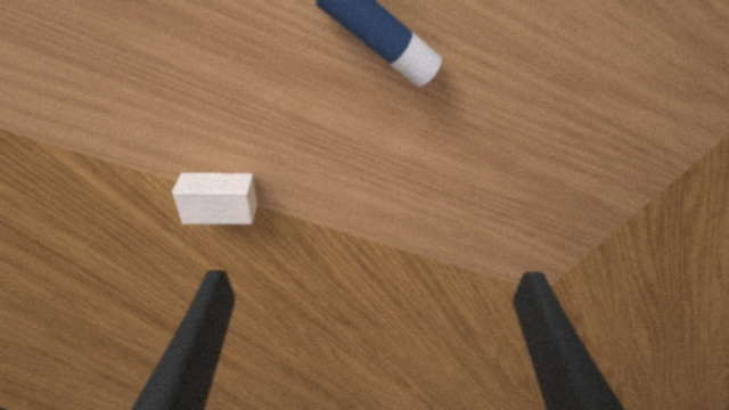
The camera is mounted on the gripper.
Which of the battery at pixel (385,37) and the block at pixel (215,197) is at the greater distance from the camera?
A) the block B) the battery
A
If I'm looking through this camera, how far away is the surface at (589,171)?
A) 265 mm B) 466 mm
A
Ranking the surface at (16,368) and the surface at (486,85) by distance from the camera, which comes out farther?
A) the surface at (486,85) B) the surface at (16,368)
B
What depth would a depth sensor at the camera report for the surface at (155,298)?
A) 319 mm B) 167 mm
A
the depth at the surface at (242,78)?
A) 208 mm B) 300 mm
A
